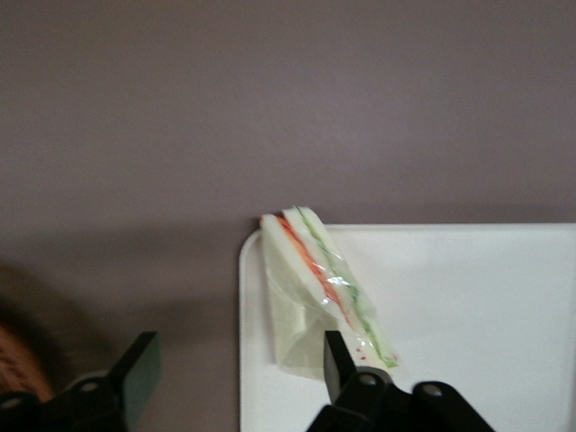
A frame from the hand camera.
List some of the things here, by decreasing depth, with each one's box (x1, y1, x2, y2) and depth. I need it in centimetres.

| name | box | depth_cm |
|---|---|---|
| white tray | [239, 224, 576, 432] | 36.0 |
| wrapped sandwich | [261, 207, 397, 379] | 29.4 |

